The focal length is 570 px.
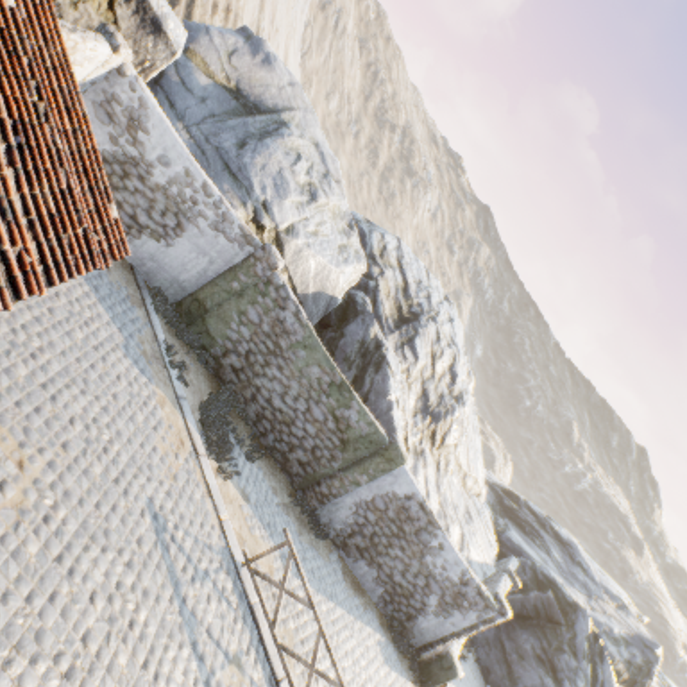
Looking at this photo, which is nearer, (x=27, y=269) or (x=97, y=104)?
(x=27, y=269)

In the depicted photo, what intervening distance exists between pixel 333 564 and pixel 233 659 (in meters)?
6.44

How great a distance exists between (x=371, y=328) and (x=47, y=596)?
13185 millimetres

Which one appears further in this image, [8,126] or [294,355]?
[294,355]

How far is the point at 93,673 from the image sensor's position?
718 cm

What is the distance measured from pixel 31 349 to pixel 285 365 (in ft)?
23.6

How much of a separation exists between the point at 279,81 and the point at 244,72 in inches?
70.3

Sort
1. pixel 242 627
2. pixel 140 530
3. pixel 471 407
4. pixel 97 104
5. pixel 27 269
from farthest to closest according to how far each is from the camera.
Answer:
pixel 471 407 > pixel 97 104 > pixel 242 627 > pixel 140 530 > pixel 27 269

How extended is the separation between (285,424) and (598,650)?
757 inches

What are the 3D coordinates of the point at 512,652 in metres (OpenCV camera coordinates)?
(6.84, 12.75, 25.11)

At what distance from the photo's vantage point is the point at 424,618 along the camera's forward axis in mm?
17614

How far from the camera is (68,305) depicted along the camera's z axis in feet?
35.2

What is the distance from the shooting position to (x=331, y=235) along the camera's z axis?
18.2 meters

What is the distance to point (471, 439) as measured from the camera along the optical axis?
106 ft

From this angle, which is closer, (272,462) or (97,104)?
(97,104)

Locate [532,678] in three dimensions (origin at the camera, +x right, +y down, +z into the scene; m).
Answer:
(7.27, 13.18, 23.99)

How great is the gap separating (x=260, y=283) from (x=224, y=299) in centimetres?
103

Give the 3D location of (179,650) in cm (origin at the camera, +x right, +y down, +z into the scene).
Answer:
(-258, 475, 884)

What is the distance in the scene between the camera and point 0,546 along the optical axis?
6.80 meters

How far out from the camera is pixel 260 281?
14.6 m

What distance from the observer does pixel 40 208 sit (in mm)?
5097

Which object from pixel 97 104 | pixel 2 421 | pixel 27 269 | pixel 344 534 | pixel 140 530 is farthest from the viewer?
pixel 344 534

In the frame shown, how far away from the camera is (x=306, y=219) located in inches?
667
